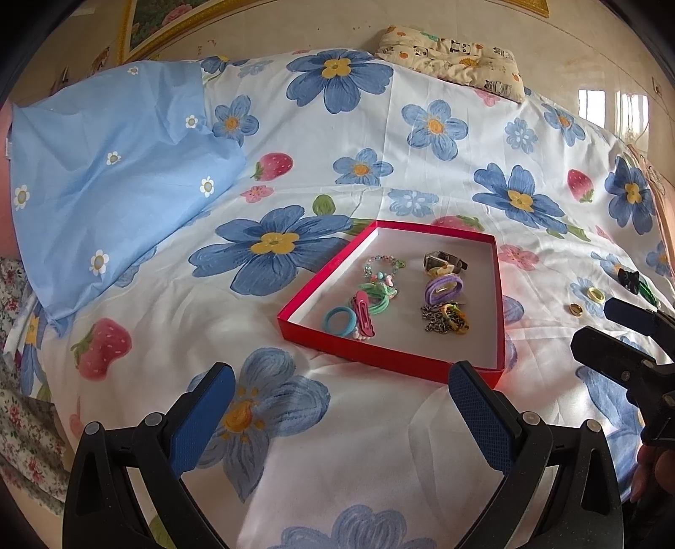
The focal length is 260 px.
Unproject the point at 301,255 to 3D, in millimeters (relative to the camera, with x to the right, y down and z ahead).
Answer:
(-61, -52, 393)

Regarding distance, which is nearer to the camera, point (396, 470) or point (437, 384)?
point (396, 470)

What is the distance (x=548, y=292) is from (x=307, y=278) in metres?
0.34

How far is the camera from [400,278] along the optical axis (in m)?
0.34

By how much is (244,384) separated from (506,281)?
0.35 metres

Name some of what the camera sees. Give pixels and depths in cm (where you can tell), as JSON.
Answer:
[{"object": "shallow red tray", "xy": [392, 367], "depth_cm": 20.6}, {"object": "blue ring", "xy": [339, 321]}, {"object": "bead bracelet", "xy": [382, 264]}, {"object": "pink clip", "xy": [363, 314], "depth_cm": 27.1}]

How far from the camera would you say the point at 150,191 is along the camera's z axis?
1.337ft

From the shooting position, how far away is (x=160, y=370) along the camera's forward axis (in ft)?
0.70

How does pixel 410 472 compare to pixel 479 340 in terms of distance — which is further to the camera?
pixel 479 340

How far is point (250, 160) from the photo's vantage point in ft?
2.14

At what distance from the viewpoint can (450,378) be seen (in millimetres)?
109

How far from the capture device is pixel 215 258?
0.39 m

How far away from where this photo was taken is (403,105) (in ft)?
1.71

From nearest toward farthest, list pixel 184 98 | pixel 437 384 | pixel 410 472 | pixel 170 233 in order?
pixel 410 472
pixel 437 384
pixel 170 233
pixel 184 98

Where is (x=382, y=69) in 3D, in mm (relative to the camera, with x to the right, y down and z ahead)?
(102, -563, 483)

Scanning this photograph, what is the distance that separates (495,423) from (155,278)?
0.45 m

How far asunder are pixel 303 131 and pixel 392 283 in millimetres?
526

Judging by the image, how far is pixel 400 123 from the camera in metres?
0.54
